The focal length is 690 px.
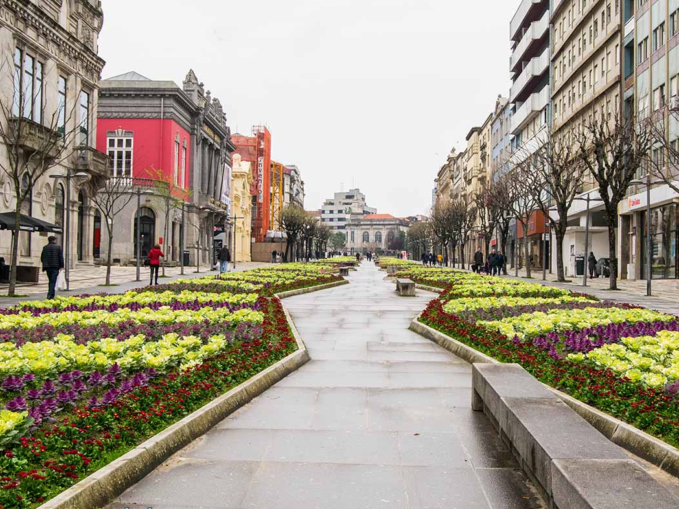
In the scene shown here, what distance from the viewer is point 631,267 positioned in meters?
40.1

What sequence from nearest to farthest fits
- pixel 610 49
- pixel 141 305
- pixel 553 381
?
1. pixel 553 381
2. pixel 141 305
3. pixel 610 49

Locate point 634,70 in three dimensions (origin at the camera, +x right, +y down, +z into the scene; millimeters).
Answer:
(17210, -10711, 39997)

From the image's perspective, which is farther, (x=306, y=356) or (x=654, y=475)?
(x=306, y=356)

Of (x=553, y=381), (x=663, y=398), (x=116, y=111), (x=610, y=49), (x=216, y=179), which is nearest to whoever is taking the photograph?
(x=663, y=398)

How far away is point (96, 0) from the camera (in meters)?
41.9

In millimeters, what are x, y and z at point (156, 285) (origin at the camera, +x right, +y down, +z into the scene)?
(-5857, 987, 22446)

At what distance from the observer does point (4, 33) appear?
30975mm

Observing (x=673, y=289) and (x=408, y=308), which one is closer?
(x=408, y=308)

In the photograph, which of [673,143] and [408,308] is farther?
[673,143]

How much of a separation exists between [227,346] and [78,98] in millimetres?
33618

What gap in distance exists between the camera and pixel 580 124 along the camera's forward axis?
4625 centimetres

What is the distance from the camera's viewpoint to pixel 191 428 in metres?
5.85

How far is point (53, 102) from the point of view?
36.7 meters

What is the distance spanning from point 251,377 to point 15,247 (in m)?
17.6

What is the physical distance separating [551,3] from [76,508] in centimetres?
6204

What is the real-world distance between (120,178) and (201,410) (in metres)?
43.8

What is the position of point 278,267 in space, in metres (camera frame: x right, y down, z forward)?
(-3.75, 0.82, 42.80)

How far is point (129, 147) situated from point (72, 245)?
20335mm

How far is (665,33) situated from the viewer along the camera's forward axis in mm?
35876

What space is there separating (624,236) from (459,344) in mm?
35011

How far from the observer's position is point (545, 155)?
4074cm

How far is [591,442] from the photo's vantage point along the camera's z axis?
4.45 metres
